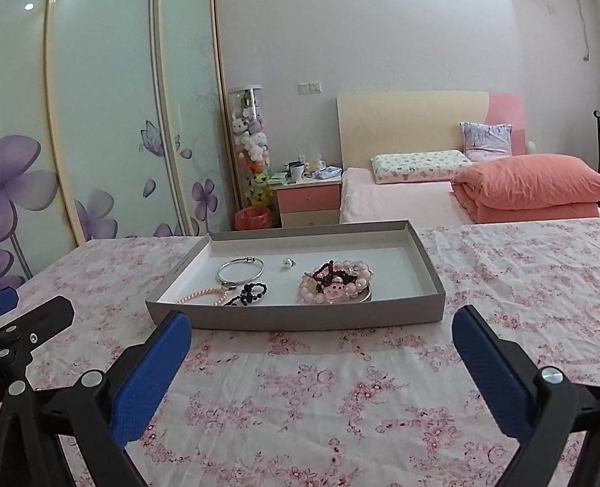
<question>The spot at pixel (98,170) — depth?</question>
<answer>It's about 1.101 m away.</answer>
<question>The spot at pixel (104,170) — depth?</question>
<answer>It's about 1.138 m away.</answer>
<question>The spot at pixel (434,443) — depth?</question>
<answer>It's about 0.170 m away.</answer>
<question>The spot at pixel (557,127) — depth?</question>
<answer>It's about 1.866 m away.</answer>
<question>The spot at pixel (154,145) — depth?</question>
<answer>It's about 1.488 m away.</answer>
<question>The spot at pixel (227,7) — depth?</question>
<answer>It's about 1.954 m away.</answer>
